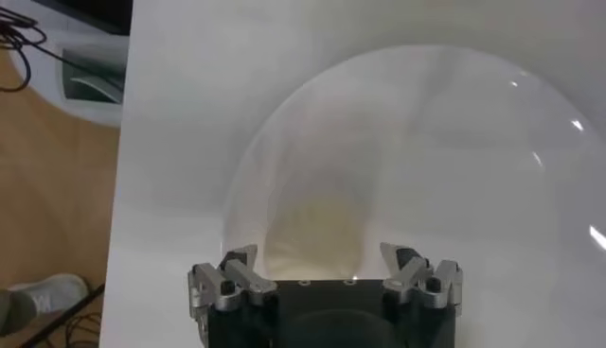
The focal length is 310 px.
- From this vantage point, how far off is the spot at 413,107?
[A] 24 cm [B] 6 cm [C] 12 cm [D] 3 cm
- A
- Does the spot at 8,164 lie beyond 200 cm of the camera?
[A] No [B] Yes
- A
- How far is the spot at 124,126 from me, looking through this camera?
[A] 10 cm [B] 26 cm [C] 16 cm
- B
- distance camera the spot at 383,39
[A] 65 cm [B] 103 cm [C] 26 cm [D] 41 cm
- C
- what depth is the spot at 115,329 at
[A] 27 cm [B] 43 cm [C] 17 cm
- A
